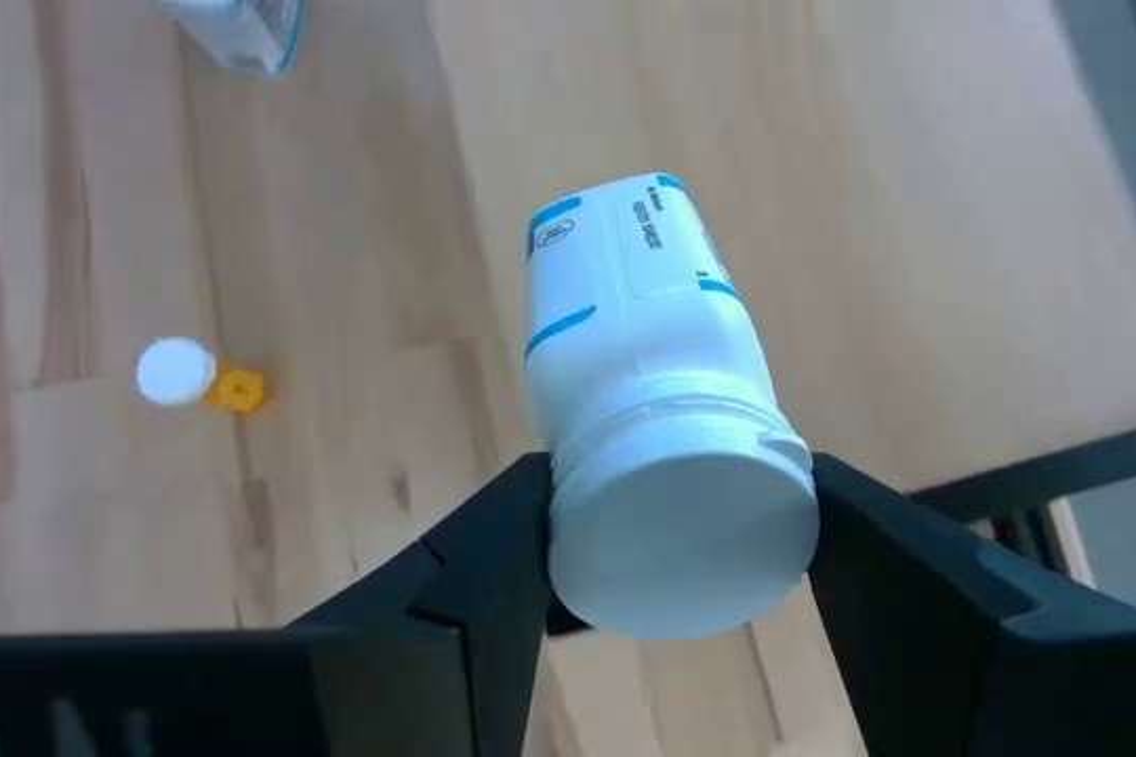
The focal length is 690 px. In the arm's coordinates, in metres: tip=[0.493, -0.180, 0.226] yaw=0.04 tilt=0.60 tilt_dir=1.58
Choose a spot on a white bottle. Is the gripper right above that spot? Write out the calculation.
White bottle: pixel (644, 335)
Spot straight below the gripper: (694, 492)
Error right in the picture ≈ -0.009 m
Error up in the picture ≈ 0.023 m
Picture right, in the arm's axes = (cos(yaw), sin(yaw)) = (cos(0.04), sin(0.04)) = (0.999, 0.040)
Picture up, in the arm's axes = (-sin(yaw), cos(yaw)) = (-0.040, 0.999)
Move = error right * picture right + error up * picture up = -0.009 * (0.999, 0.040) + 0.023 * (-0.040, 0.999) = (-0.010, 0.023) m
Target = tip + move = (0.493, -0.180) + (-0.010, 0.023) = (0.483, -0.157) m
Distance to move = sqrt((-0.010)^2 + 0.023^2) = 0.025 m
Lined up (within 0.02 m)? 0.025 >= 0.02, so no
